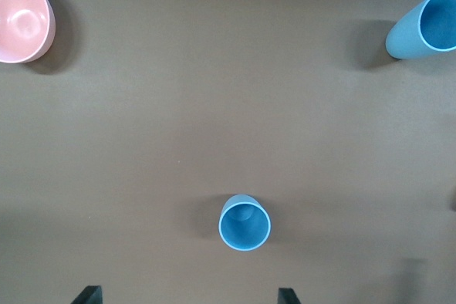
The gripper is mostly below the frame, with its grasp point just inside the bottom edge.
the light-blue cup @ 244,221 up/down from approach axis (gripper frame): Down 2.0 in.
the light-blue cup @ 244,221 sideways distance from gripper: Right 2.9 in.
